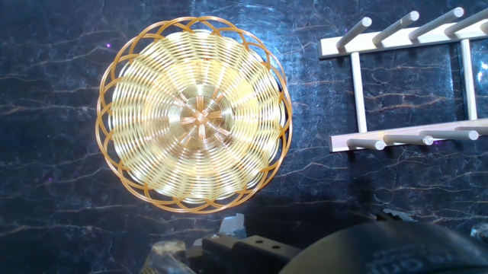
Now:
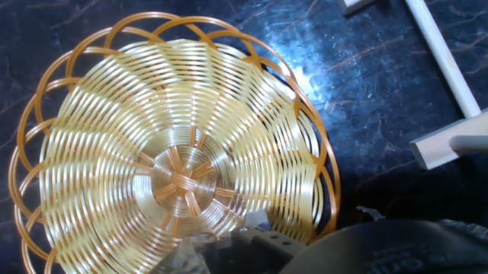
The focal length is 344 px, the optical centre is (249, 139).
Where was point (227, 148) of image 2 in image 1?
[233, 107]
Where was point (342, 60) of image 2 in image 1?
[310, 81]
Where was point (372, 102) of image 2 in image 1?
[317, 109]
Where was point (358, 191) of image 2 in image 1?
[295, 154]
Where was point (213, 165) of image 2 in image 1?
[221, 114]
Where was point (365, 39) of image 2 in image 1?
[325, 75]
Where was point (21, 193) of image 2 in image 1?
[104, 92]
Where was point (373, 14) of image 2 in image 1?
[333, 63]
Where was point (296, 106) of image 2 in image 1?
[281, 97]
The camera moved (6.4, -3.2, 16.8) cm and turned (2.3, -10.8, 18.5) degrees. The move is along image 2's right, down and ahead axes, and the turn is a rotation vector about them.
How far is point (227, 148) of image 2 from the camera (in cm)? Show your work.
Match in image 1: (233, 107)
Lens distortion: small
With the camera's turn undone = (233, 107) rotated by (-2.3, 10.8, -18.5) degrees = (290, 117)
Shift in x = 290 − 227 = 63 px
Pixels from centre = 290 − 249 = 41 px
Depth = (focal length × move right − pixels from centre × move ahead) ÷ shift = (344 × 6.4 − 41 × 16.8) ÷ 63 = (2201.6 − 688.8) ÷ 63 = 1512.8 ÷ 63 = 24.0 cm
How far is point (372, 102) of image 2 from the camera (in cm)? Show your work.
Match in image 1: (317, 109)
Lens distortion: small
With the camera's turn undone = (317, 109) rotated by (-2.3, 10.8, -18.5) degrees = (374, 90)
Shift in y = 90 − 102 = -12 px
Pixels from centre = 90 − 139 = -49 px
Depth = (focal length × move down − pixels from centre × move ahead) ÷ shift = (344 × (-3.2) − (-49) × 16.8) ÷ (-12) = (-1100.8 − (-823.2)) ÷ (-12) = -277.6 ÷ (-12) = 23.1 cm
